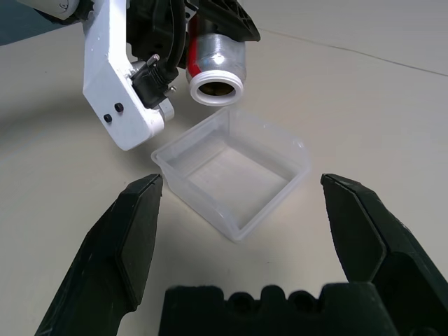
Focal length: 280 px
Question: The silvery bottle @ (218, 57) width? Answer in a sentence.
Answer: That'd be about 51 mm.

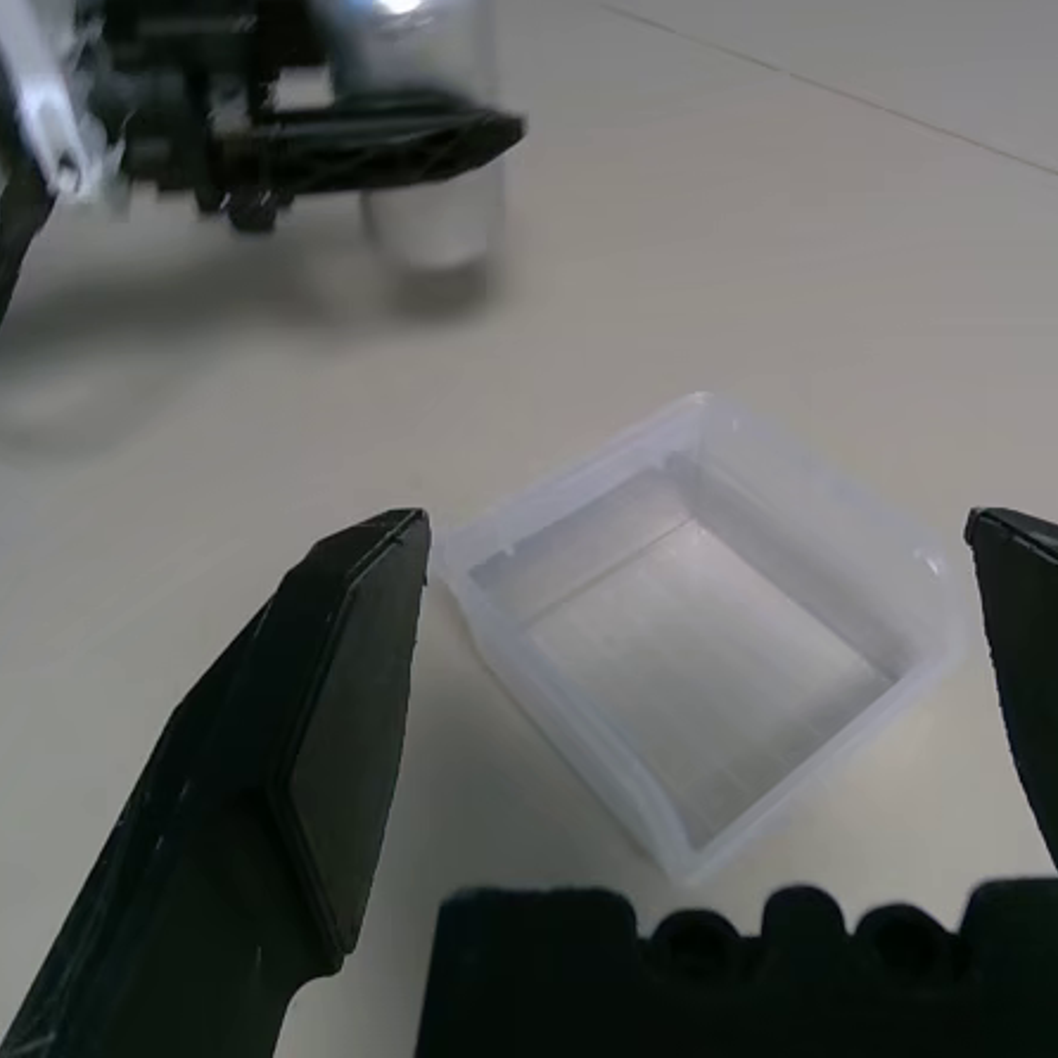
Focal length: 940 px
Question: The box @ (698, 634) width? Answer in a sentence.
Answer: That'd be about 123 mm.

